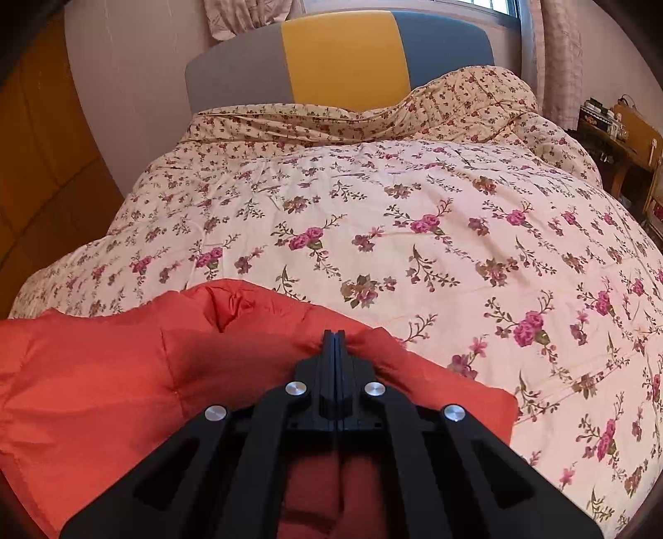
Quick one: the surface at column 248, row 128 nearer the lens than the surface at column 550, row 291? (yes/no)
no

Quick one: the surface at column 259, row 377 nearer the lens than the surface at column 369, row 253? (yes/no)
yes

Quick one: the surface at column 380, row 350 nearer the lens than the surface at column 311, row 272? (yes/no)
yes

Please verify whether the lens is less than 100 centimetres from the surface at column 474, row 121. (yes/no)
yes

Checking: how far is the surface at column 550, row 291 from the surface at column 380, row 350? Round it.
About 15 centimetres apart.

